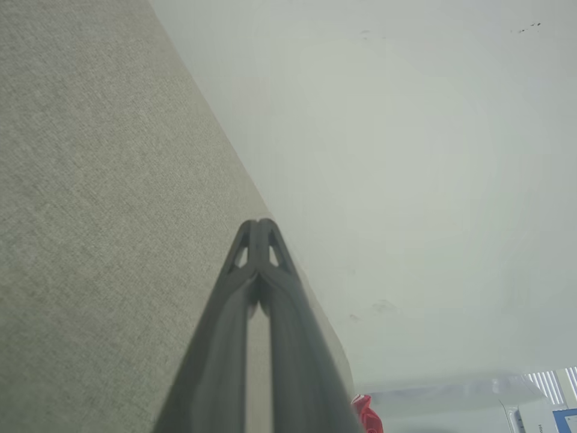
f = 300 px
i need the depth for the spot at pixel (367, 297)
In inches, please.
That's 34.6 inches.

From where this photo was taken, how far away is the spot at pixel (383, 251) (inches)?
Estimated at 30.7 inches.

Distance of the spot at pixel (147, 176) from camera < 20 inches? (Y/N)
Y

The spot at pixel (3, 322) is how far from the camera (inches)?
4.7 inches.

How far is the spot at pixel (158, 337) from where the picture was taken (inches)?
Estimated at 7.6 inches.

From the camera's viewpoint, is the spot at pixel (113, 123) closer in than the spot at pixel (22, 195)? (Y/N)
N

